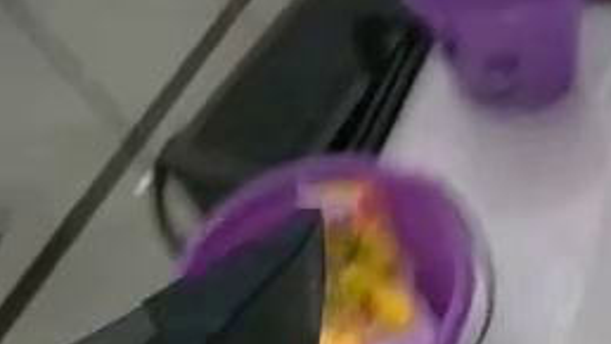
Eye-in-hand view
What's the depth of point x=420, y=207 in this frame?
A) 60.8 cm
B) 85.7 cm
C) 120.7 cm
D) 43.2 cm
D
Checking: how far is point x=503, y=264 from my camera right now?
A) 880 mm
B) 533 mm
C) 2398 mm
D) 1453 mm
B
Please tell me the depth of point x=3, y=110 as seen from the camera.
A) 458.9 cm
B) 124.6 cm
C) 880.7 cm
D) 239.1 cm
D
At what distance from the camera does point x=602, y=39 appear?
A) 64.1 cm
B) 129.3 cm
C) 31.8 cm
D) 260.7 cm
A
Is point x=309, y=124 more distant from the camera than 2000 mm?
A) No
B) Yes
A
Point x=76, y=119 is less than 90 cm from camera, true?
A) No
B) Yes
A
